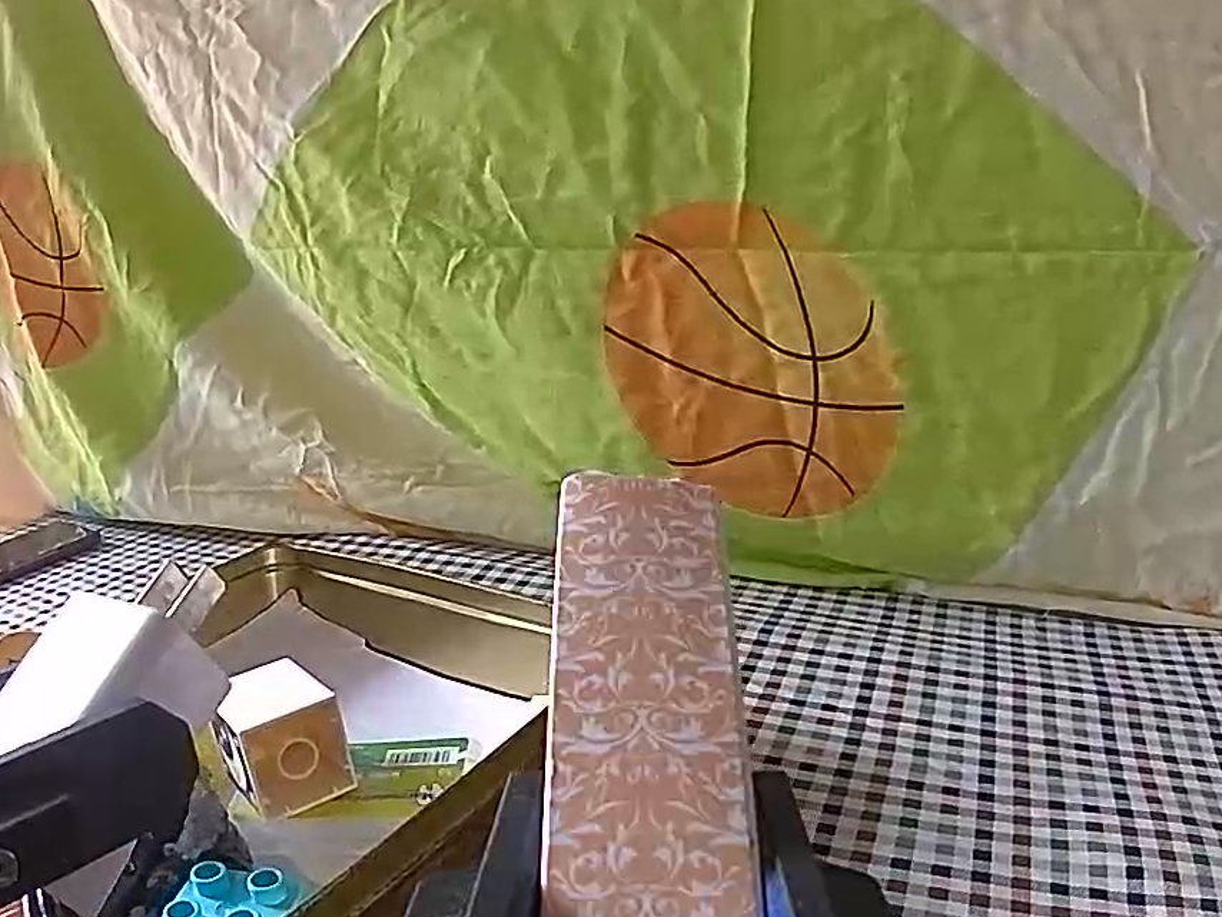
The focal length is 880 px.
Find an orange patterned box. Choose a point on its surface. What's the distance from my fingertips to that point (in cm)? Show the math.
Where the fingertips would meet: pixel (647, 812), depth ≈ 12.9 cm
Orange patterned box: pixel (648, 814), depth ≈ 9.8 cm
Ahead = object depth - fingertip depth = 9.8 - 12.9 = -3.1 cm
Right of the fingertips ≈ 0.0 cm
Down from the fingertips ≈ -0.8 cm
Distance = √(ahead² + right² + down²) = √((-3.1)² + 0.0² + (-0.8)²) = 3.2 cm
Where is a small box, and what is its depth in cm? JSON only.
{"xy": [284, 744], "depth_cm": 22.4}
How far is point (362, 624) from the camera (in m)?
0.384
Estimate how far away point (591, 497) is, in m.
0.133
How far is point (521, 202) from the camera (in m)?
0.422
